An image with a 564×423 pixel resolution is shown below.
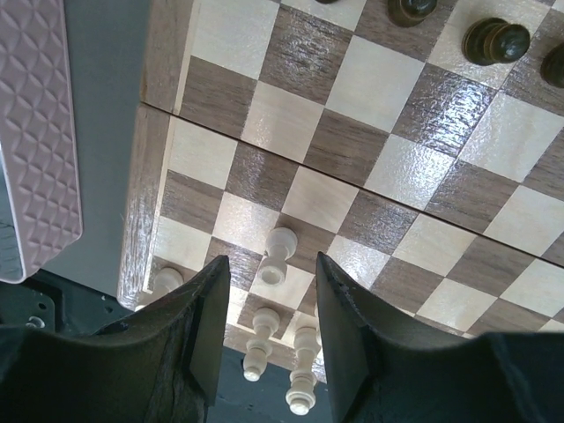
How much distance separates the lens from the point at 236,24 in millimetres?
138

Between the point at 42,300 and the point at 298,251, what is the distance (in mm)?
218

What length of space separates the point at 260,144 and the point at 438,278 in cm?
11.5

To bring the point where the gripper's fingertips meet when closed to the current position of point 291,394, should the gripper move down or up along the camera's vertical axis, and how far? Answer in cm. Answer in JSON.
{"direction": "down", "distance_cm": 7.3}

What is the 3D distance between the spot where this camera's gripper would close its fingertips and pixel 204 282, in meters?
0.046

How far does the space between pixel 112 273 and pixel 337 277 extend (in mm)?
202

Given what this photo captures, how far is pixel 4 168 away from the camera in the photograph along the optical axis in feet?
0.532

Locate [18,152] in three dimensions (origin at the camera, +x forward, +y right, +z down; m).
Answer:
(0.166, -0.128, -0.030)

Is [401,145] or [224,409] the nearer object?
[401,145]

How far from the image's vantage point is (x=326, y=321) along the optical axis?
11.6cm

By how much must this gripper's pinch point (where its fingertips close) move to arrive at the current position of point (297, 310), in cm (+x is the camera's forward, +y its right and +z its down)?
(5.9, 1.3, 3.8)

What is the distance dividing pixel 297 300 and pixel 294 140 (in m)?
0.096

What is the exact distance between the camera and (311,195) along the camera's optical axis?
0.553 feet

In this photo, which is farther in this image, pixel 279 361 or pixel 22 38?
pixel 279 361

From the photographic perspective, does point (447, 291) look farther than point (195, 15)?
Yes

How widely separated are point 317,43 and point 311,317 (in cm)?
14.9

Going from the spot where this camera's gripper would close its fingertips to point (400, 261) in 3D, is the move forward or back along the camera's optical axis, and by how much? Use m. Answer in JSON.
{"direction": "forward", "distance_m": 0.029}

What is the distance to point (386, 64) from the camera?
13.6 cm

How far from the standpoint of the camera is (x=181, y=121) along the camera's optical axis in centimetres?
16.1

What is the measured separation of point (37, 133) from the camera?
6.88 inches

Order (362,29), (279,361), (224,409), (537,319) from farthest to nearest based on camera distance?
(224,409)
(279,361)
(537,319)
(362,29)

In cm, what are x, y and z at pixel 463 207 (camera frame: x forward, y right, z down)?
(15.9, 8.4, -0.3)

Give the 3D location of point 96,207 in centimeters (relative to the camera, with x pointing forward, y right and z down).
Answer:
(22.7, -12.3, -0.5)

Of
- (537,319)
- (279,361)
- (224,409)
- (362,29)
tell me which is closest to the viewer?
(362,29)

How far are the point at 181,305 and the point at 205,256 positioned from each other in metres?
0.110

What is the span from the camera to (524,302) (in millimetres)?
178

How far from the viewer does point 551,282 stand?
169 mm
